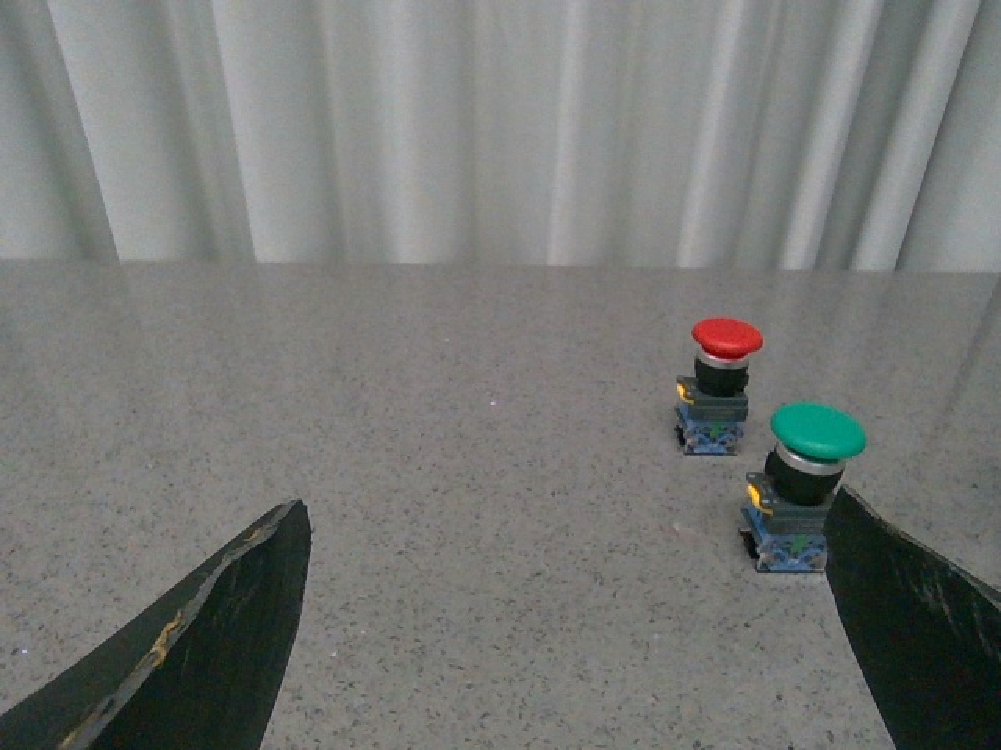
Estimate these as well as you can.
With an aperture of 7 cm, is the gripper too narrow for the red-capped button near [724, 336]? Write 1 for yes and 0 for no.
0
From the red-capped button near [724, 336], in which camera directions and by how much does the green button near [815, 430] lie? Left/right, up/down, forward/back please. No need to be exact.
1 cm to the right / 5 cm down / 8 cm back.
